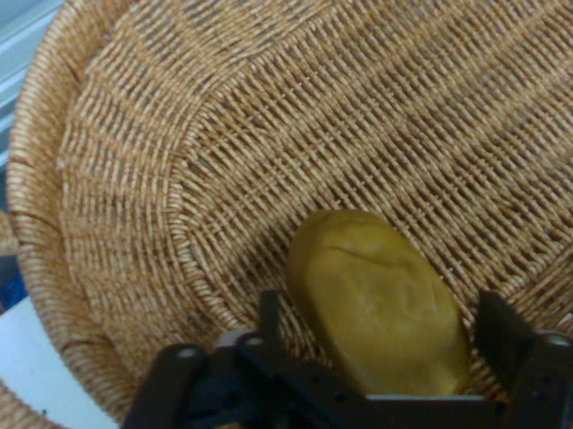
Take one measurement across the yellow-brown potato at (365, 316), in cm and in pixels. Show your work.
True size ≈ 4.9 cm
Endpoints: (321, 346), (434, 271)
Apparent size = √((434 - 321)² + (346 - 271)²) = 136 px
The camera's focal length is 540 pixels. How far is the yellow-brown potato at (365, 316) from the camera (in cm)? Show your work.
Depth = focal length × true size / apparent size = 540 × 4.9 / 136 = 19.5 cm
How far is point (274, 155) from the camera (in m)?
0.268
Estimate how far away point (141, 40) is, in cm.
25.4
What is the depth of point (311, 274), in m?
0.196
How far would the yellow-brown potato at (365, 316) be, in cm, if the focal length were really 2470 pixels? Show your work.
Depth = focal length × true size / apparent size = 2470 × 4.9 / 136 = 89.0 cm
